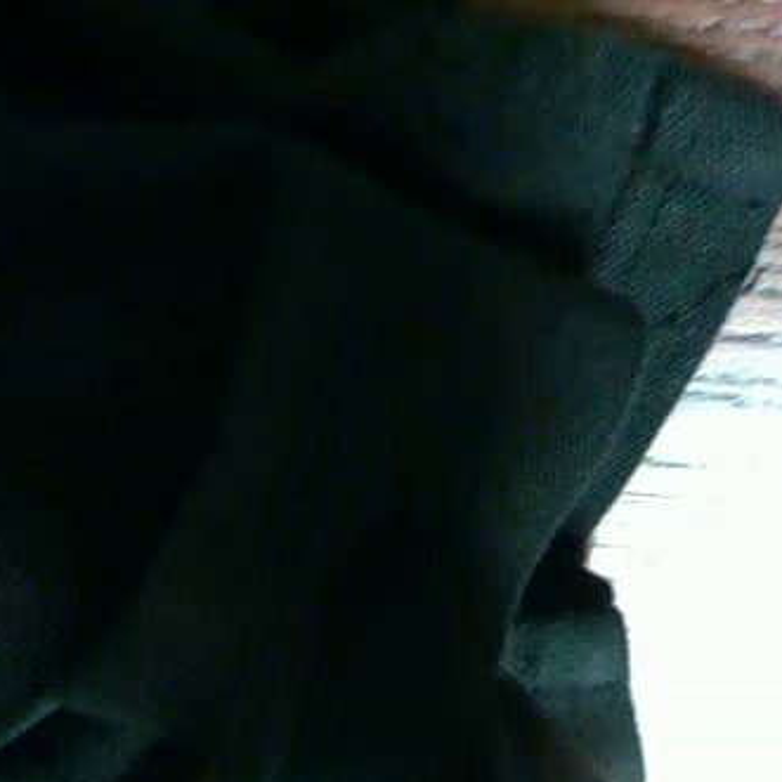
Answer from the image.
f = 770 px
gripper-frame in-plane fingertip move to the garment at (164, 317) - left: 24 millimetres / up: 43 millimetres
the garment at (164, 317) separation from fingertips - 54 millimetres
